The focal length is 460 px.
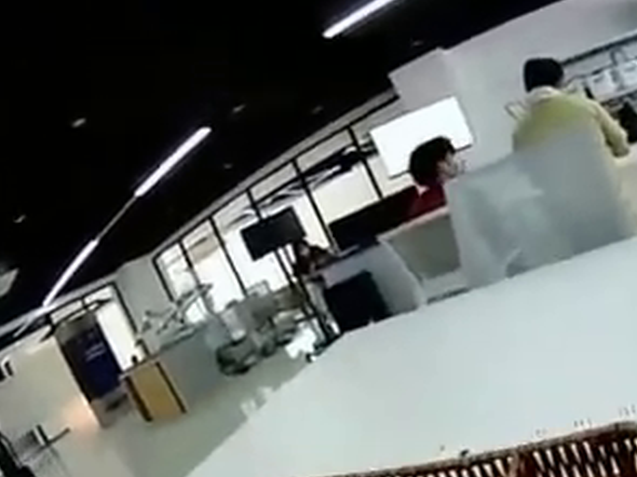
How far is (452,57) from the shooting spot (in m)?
4.65

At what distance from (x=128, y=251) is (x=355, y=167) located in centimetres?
300.9

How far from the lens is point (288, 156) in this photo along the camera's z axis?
5.62 metres

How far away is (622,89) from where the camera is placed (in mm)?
3678

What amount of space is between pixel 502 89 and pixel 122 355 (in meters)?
5.46

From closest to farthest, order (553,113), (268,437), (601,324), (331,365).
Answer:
(601,324), (268,437), (331,365), (553,113)

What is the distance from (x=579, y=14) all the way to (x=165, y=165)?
4546 mm

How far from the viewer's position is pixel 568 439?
0.804 ft

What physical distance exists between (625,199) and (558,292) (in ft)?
1.29

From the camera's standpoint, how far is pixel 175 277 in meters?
5.67

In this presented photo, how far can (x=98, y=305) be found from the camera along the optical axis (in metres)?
5.45

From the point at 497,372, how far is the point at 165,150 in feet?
14.55

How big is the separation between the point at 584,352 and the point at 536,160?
694 mm

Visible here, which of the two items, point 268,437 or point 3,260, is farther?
point 3,260

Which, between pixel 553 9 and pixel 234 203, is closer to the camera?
pixel 553 9

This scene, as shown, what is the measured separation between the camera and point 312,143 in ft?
18.15

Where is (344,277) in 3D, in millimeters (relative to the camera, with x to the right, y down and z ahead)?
(237, 353, 4169)

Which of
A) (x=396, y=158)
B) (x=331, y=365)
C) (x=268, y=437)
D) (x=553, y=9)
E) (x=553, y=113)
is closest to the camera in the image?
(x=268, y=437)

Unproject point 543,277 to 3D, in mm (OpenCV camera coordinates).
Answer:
(433, 65, 810)

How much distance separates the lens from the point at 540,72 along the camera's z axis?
2.00m

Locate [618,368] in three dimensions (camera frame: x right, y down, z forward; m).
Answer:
(0.300, 0.121, 0.374)

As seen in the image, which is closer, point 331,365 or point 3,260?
point 331,365

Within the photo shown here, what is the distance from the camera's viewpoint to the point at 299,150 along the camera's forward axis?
558.4 cm
